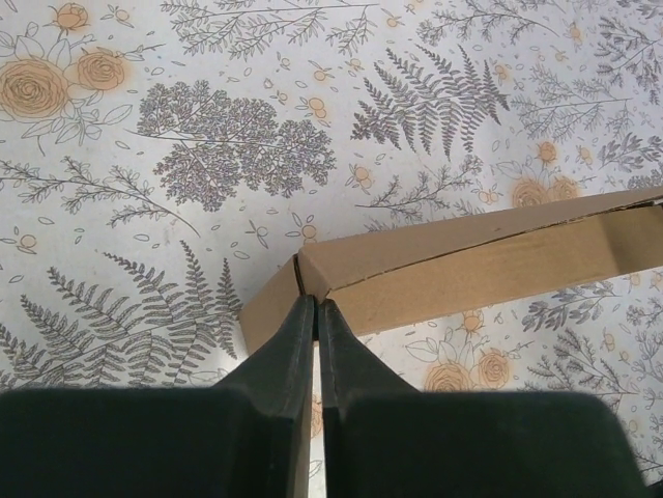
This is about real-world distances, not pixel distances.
Please determine how far apart the spot at pixel (601, 298) and the spot at pixel (4, 127) are. -> about 44.7 centimeters
i need the depth for the spot at pixel (601, 298) -> about 37.5 centimeters
Give me the range from the camera to the spot at pixel (0, 210). -> about 24.1 centimeters
From where the camera sits, does the spot at pixel (636, 254) lie nearer than the spot at pixel (121, 294)? Yes or no? -> yes
What's the range from the camera to the spot at pixel (1, 265)? -> about 23.5 centimeters
